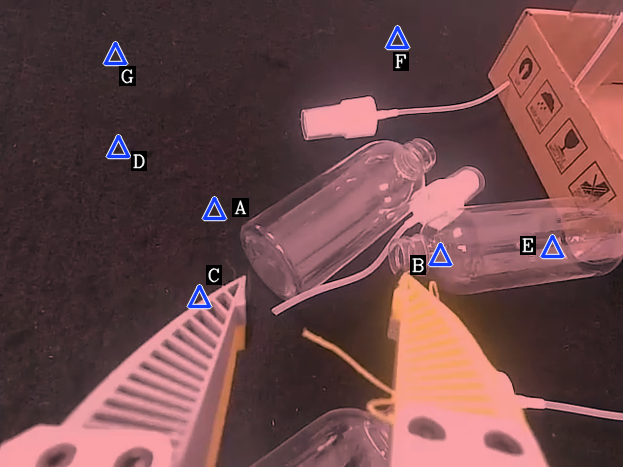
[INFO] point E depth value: 202 mm
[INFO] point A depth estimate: 228 mm
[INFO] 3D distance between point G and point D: 79 mm
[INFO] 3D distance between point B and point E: 53 mm
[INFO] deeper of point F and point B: point F
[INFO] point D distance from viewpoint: 241 mm
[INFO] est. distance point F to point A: 204 mm
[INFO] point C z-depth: 202 mm
